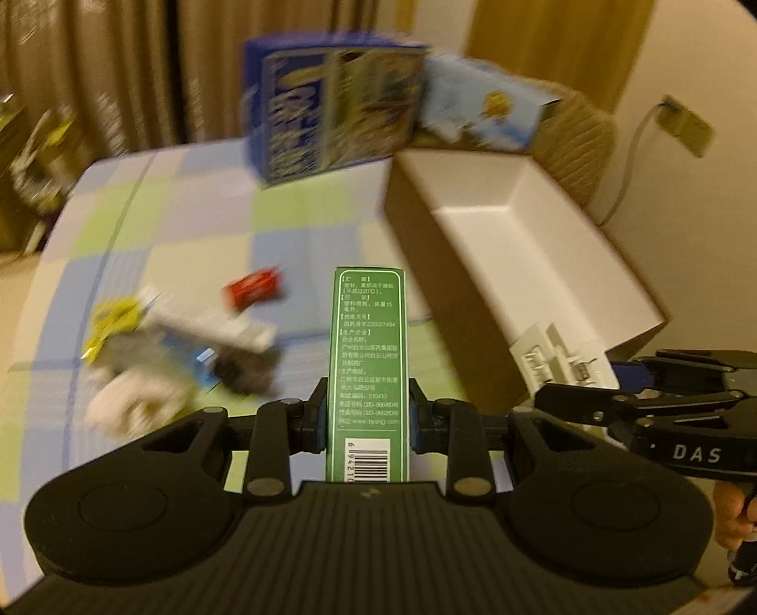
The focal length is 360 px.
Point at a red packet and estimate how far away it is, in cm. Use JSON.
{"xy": [256, 287], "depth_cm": 36.6}
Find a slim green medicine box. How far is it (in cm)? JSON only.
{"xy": [372, 350], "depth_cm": 13.2}
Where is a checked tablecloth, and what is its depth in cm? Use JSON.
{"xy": [209, 212], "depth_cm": 46.5}
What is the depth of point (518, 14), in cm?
48.8
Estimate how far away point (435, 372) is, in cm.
36.3
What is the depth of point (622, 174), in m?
0.72
